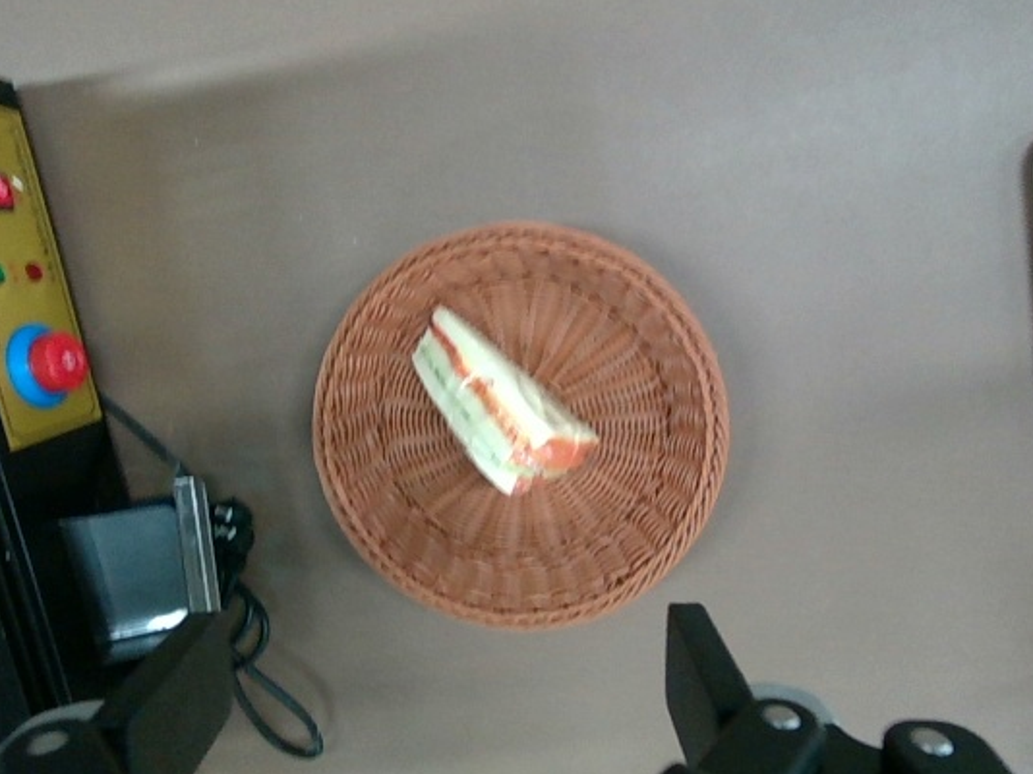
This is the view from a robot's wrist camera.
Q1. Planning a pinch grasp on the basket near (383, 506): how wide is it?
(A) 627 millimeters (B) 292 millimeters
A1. B

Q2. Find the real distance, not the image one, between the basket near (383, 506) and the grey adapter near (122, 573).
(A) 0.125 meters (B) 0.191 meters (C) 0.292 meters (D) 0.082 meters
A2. B

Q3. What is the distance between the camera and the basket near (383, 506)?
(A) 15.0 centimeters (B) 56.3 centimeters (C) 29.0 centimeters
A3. B

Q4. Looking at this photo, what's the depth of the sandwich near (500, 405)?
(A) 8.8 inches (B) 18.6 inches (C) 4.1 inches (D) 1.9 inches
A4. B

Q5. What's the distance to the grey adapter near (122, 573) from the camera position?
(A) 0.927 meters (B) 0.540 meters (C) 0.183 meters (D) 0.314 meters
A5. B

